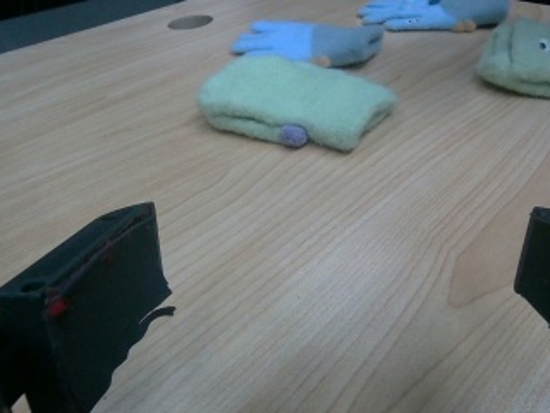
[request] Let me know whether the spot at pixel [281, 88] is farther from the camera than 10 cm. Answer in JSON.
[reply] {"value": true}
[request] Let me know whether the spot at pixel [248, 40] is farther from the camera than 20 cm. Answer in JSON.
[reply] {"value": true}
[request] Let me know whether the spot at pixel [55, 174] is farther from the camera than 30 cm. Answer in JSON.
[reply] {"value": false}
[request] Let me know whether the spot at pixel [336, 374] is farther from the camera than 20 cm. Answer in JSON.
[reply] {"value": false}
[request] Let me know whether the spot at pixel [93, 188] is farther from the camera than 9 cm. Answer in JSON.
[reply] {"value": true}
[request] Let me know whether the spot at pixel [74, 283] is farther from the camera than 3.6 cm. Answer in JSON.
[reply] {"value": true}
